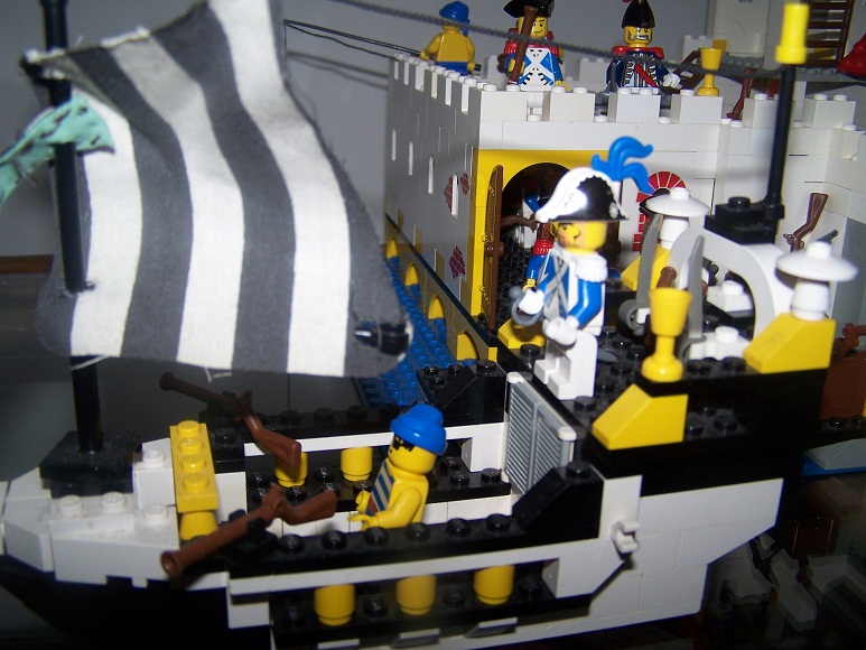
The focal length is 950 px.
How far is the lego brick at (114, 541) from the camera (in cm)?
18.6
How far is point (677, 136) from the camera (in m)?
0.333
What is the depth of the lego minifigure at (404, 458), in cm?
20.9
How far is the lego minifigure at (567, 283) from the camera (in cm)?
20.3
